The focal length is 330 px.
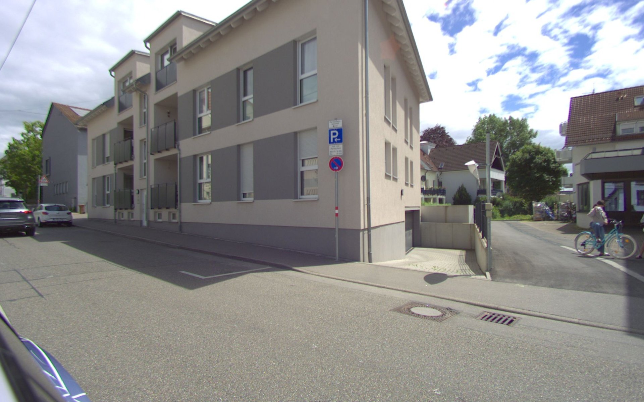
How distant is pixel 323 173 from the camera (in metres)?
9.76

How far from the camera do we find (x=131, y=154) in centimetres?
1997

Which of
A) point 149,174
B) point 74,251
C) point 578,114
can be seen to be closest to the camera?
point 74,251

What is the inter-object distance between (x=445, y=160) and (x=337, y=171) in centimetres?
5001

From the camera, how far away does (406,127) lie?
16709 millimetres

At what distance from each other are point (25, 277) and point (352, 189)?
764cm

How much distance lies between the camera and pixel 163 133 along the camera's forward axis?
16.6 m

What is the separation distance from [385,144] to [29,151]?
64.9m

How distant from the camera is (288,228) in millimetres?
10815

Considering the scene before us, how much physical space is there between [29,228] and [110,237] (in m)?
2.98

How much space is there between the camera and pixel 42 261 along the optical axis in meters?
9.04

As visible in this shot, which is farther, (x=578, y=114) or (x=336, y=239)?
(x=578, y=114)

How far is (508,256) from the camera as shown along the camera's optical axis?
8489 mm

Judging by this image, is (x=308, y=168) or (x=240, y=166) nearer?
(x=308, y=168)

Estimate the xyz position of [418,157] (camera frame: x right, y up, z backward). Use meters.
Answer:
(6.21, 2.52, -20.41)

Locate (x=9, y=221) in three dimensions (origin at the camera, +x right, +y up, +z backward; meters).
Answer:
(-12.60, -0.87, -13.71)

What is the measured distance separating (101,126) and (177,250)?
17.4 m

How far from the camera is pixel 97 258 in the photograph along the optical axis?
9748 millimetres

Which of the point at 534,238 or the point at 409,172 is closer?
the point at 534,238

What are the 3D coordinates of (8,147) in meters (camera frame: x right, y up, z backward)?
(-50.65, 8.39, -54.95)

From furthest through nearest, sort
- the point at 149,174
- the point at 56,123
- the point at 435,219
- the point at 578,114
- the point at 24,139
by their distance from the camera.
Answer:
the point at 24,139
the point at 56,123
the point at 578,114
the point at 435,219
the point at 149,174

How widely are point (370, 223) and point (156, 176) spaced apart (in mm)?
13504

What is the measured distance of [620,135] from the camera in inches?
1166
